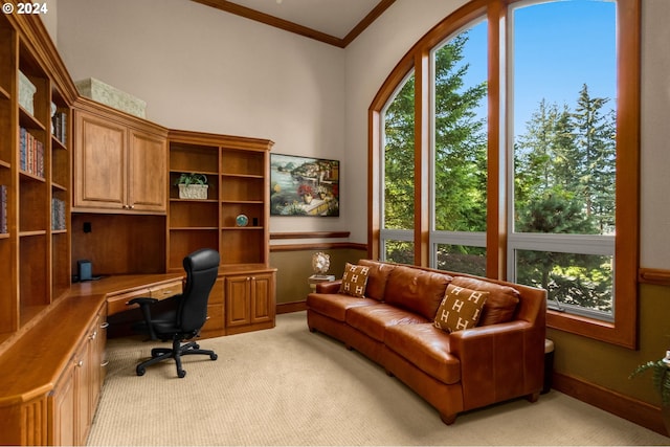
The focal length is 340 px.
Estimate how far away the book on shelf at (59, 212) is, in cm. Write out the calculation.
Opposite edges: (56, 197), (56, 230)
Physical size ≈ 25.9 cm
Apparent size = 230 - 197 = 33 px
Distance from the camera = focal length * physical size / apparent size = 340 * 25.9 / 33 = 266.8 cm
